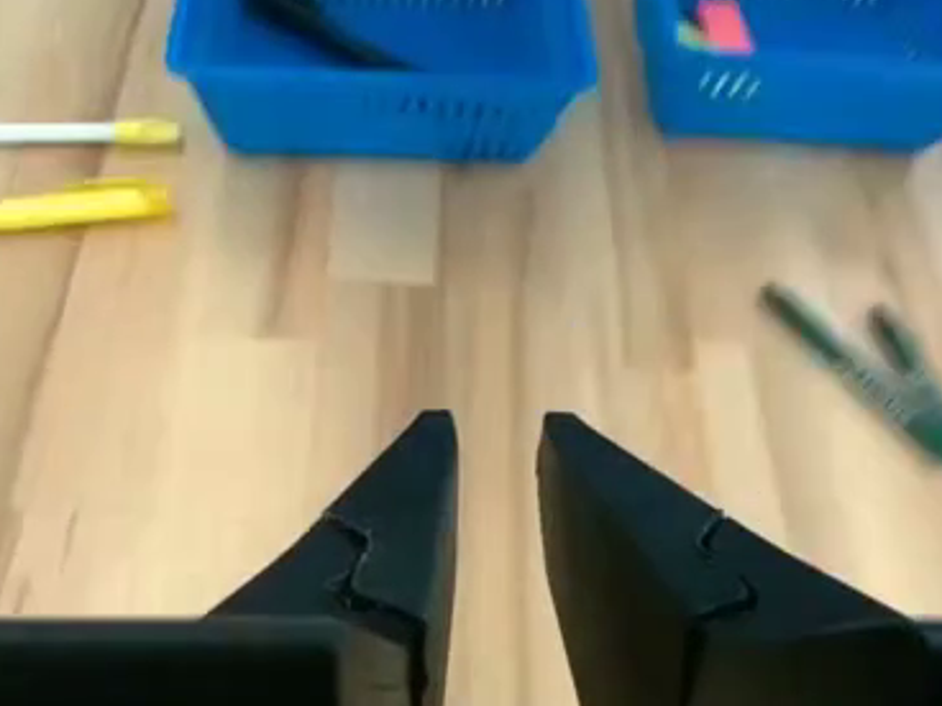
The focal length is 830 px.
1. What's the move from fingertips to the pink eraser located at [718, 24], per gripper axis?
12.6 centimetres to the right; 4.2 centimetres up; 31.7 centimetres forward
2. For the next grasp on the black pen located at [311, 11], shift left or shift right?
left
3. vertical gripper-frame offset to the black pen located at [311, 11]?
4.8 centimetres up
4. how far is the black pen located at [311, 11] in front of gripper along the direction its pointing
28.1 centimetres
